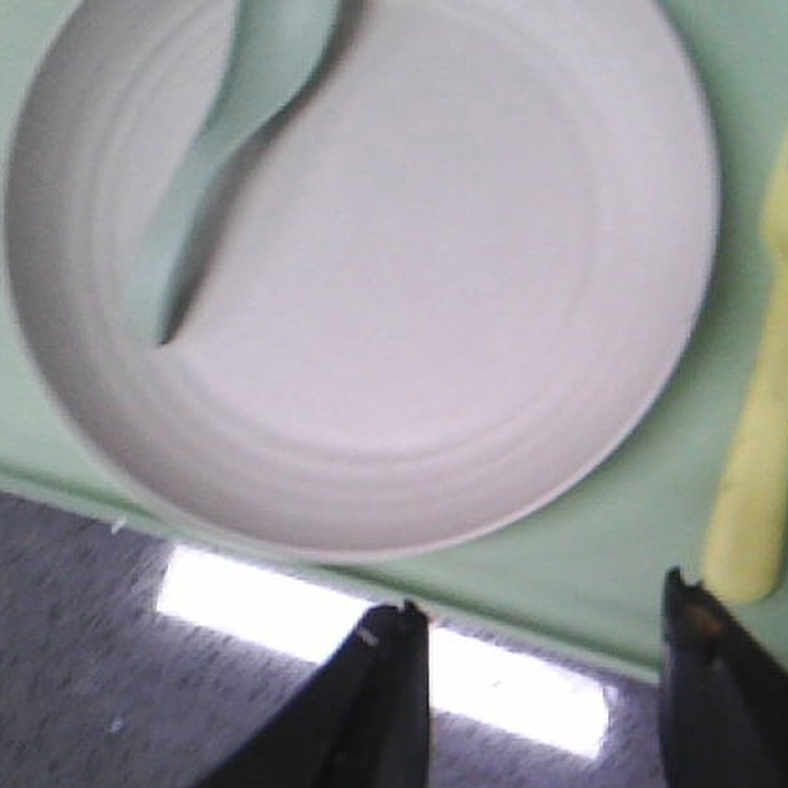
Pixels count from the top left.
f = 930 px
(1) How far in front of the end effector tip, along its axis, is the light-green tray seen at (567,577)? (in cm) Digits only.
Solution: 15.6
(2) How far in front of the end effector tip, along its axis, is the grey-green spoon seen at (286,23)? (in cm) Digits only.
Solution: 25.0
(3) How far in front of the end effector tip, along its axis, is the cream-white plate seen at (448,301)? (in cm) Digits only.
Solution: 20.2
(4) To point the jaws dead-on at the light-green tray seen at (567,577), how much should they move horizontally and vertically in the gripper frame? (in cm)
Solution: right by 1.0 / down by 7.9
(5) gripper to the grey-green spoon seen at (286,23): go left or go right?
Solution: left
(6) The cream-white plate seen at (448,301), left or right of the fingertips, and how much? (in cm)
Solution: left by 2.8
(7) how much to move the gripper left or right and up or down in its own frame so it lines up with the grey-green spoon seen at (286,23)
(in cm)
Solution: left by 8.6 / up by 8.3
